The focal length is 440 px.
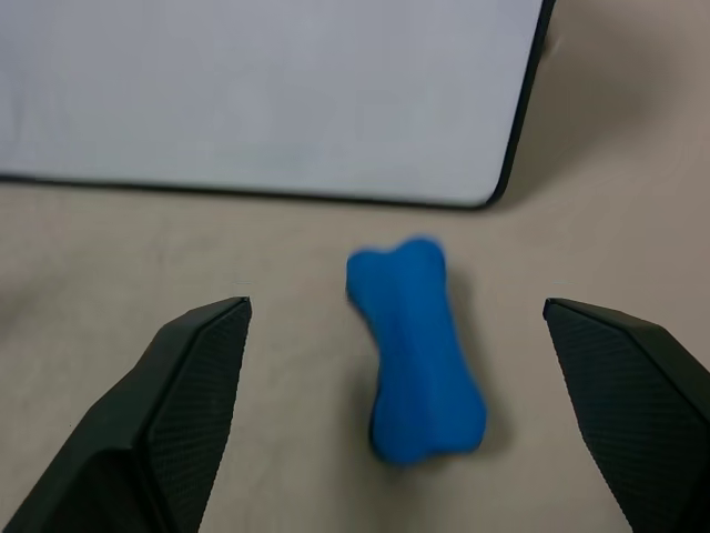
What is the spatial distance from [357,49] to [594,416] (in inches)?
5.59

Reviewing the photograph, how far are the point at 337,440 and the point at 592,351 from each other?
0.084 meters

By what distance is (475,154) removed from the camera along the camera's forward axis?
183 mm

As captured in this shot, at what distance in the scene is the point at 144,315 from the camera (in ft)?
0.534

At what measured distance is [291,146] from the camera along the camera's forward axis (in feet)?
0.598

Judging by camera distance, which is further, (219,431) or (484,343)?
(484,343)

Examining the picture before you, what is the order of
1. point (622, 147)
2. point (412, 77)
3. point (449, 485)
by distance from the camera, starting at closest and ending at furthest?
point (449, 485), point (412, 77), point (622, 147)

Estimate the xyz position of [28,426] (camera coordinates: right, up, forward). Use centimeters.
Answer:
(-10.3, -5.2, 13.9)

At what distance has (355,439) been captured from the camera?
0.453 ft

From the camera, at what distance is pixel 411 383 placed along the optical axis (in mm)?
134

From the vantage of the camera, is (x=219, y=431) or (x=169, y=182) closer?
(x=219, y=431)

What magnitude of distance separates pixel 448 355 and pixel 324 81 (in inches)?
4.39

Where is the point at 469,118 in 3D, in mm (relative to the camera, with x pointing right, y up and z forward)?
(48, 59, 175)

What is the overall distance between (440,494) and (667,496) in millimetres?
74

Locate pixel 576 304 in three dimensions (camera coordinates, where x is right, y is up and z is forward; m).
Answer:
(0.048, -0.008, 0.091)

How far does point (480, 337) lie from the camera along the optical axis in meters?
0.161

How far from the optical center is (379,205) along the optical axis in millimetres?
197

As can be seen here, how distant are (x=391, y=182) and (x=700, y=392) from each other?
14.4 centimetres

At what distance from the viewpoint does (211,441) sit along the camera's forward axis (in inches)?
3.02

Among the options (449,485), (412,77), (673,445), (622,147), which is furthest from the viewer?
(622,147)

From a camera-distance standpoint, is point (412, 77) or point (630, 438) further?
point (412, 77)

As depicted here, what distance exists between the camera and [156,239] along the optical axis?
0.183 meters

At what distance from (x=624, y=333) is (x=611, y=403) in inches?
0.51
